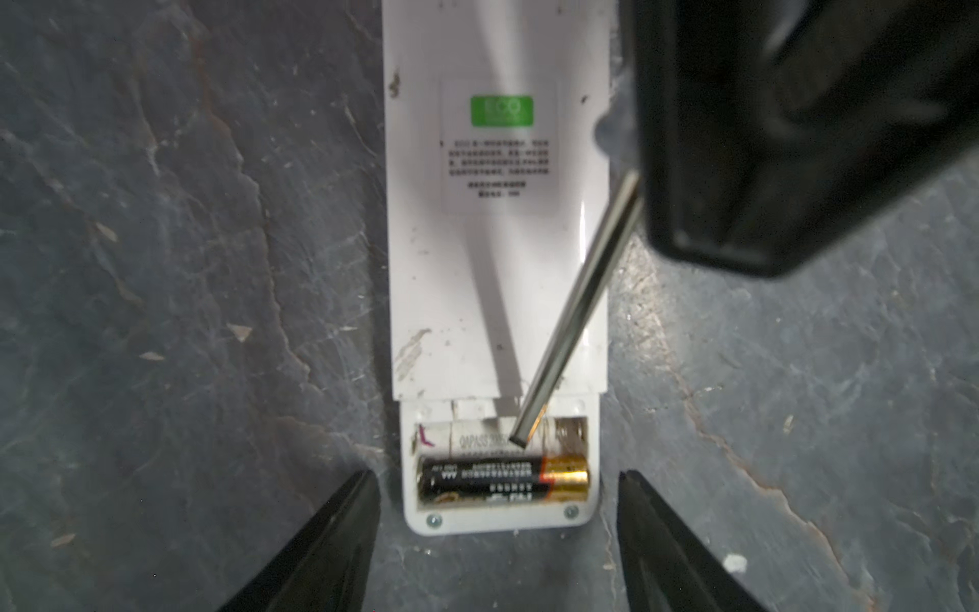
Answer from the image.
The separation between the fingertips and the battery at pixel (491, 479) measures 9mm.
